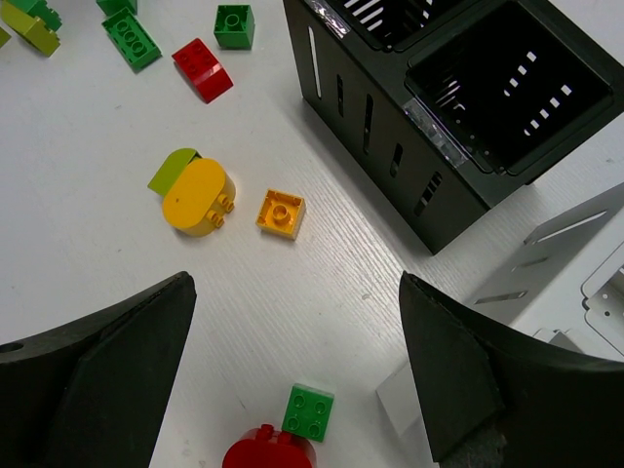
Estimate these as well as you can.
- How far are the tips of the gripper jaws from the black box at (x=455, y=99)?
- 23.7 cm.
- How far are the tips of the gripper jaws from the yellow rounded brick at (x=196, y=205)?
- 18.7 cm.
